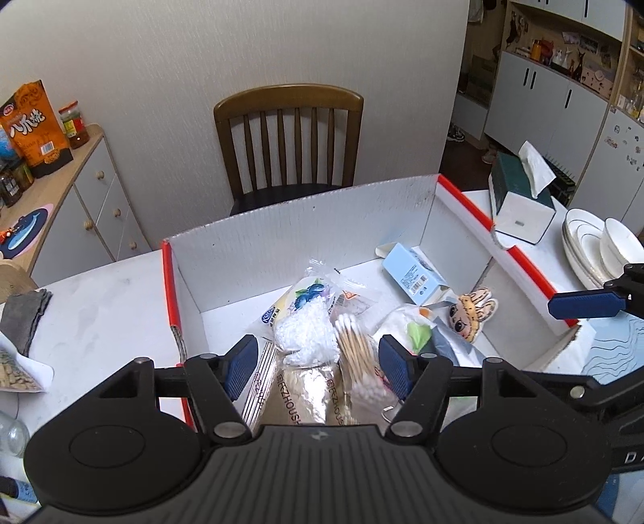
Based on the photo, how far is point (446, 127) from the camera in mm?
1103

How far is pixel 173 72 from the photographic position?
65.4 cm

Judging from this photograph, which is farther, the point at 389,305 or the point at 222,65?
the point at 222,65

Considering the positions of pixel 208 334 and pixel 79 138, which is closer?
pixel 208 334

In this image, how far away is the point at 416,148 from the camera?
1147mm

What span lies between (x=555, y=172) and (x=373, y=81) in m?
1.55

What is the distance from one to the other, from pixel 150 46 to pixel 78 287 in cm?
69.7

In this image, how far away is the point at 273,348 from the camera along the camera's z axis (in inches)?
9.65

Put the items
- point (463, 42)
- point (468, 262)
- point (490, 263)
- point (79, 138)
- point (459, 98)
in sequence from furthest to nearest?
point (459, 98)
point (463, 42)
point (79, 138)
point (468, 262)
point (490, 263)

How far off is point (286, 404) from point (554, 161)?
2.32m

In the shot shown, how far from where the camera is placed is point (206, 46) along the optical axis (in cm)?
63.4

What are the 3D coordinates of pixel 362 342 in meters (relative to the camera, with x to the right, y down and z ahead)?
(0.036, 0.059, 0.238)

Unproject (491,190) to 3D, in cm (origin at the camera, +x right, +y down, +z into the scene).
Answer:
(29.8, -13.3, 44.4)

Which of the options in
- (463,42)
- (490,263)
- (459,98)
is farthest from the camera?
(459,98)

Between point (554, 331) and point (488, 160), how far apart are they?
241.8 centimetres

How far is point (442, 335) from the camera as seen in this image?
23.1 centimetres

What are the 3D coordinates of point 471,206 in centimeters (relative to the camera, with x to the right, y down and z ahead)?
(14.8, -5.9, 25.9)

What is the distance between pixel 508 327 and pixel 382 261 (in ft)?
0.54

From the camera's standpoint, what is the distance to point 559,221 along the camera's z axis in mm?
425

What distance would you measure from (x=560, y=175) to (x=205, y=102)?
2.11m

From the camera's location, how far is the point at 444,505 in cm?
3.6

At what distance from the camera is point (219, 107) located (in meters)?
0.76
